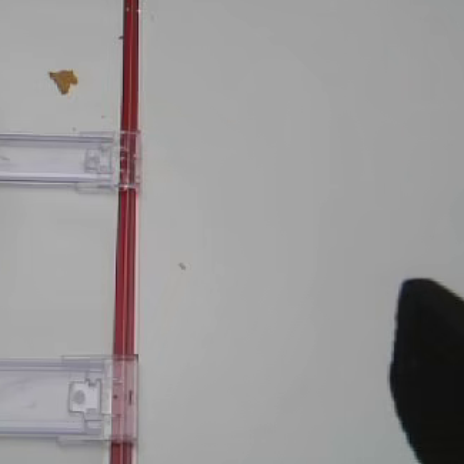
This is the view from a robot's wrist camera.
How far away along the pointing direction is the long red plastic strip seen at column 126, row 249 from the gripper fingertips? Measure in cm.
23.0 cm
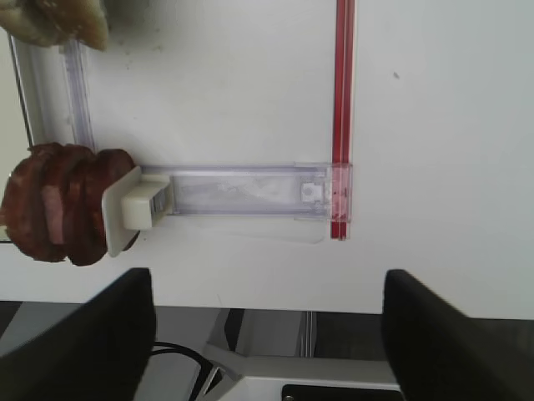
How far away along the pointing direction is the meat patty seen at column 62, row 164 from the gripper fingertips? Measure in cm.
11.3 cm
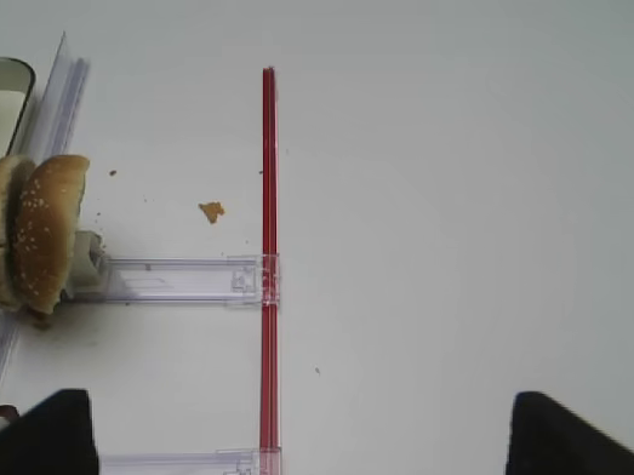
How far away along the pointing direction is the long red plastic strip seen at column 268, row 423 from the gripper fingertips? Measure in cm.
19.3 cm
